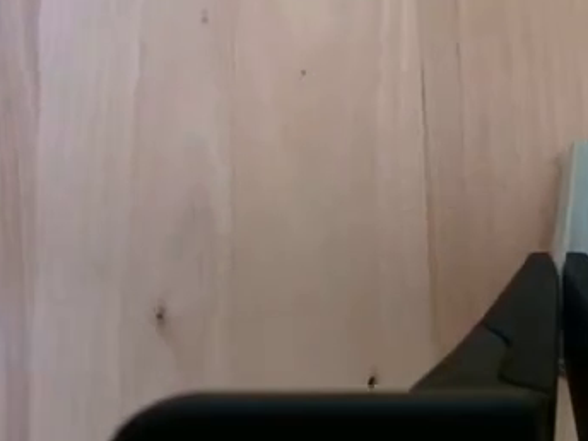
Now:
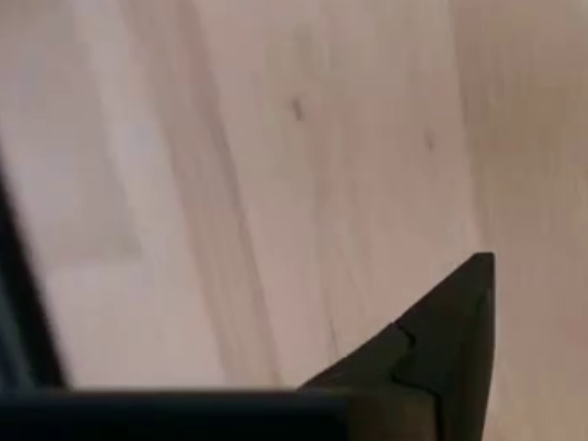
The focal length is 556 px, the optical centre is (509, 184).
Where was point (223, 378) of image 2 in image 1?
out of view
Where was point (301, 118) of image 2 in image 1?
[163, 331]
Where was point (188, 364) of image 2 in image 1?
out of view
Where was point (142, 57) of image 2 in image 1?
out of view
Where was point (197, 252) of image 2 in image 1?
out of view
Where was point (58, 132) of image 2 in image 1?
out of view
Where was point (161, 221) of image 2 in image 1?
out of view
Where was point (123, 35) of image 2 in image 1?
out of view
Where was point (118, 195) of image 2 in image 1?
out of view
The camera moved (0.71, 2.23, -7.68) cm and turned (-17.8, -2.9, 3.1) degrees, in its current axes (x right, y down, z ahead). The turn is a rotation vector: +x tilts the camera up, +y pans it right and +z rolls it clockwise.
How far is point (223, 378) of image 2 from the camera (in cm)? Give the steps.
Match in image 1: out of view, so can't triangulate
Estimated depth ≈ 23.8 cm
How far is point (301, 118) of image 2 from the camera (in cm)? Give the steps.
Match in image 1: (163, 331)
Lens distortion: small
With the camera's turn undone = (163, 331) rotated by (17.8, 2.9, -3.1) degrees = (216, 170)
Parallax in x = 216 − 301 = -85 px
Pixels from centre = 216 − 509 = -293 px
Depth = (focal length × move right − pixels from centre × move ahead) ÷ parallax = (556 × 0.71 − (-293) × (-7.68)) ÷ (-85) = (394.76 − 2250.24) ÷ (-85) = -1855.48 ÷ (-85) = 21.8 cm
